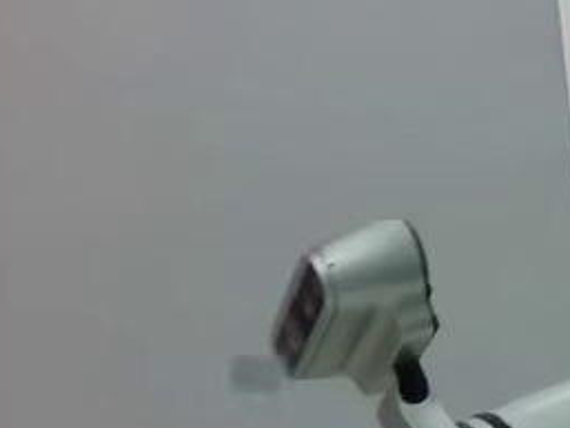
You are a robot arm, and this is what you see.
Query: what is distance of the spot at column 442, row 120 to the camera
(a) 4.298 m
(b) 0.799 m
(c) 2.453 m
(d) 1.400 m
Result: b
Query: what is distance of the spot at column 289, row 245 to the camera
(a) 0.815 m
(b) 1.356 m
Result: a
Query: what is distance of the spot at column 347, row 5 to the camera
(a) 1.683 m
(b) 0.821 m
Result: b
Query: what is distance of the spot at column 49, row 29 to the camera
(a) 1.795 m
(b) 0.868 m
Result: b
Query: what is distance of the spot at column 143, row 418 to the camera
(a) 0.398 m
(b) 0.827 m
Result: b
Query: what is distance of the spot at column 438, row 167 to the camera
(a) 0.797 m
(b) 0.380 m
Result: a
